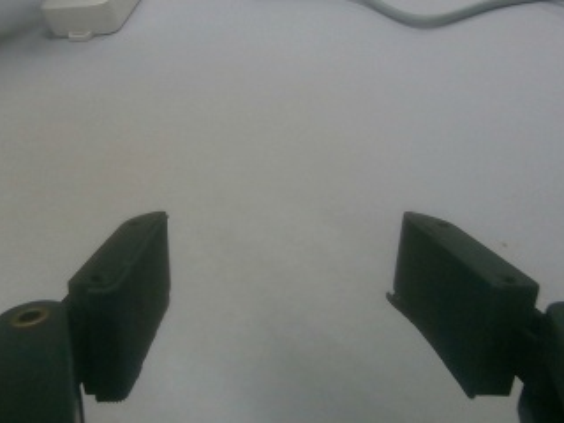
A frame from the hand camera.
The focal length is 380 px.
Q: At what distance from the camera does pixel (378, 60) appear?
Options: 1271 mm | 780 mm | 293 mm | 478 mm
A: 293 mm
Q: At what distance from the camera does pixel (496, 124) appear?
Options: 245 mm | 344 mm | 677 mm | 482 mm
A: 245 mm
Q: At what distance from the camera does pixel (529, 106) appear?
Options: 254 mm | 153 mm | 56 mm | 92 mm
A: 254 mm
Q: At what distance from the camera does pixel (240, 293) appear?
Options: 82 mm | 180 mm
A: 180 mm
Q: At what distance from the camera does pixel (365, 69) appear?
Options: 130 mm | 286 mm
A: 286 mm
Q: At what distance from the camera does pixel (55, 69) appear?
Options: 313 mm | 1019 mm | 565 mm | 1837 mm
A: 313 mm
